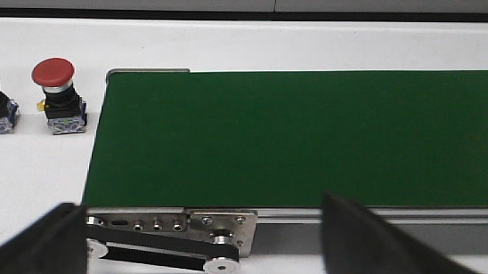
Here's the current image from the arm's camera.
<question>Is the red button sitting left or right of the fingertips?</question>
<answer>left</answer>
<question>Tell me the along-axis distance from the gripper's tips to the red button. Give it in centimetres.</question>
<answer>30.7</answer>
